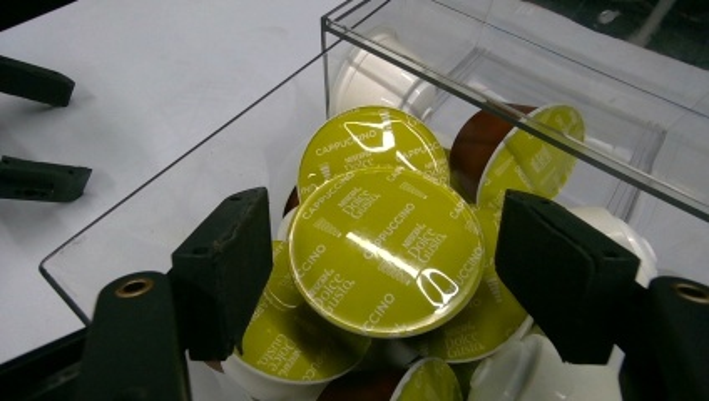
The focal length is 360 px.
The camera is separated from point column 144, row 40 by 30.6 cm.
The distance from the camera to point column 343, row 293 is 8.9 cm.
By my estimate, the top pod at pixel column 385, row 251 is 9.5 cm from the camera.
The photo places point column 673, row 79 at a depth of 23.9 cm.
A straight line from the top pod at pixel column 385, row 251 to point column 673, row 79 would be 26.6 cm long.
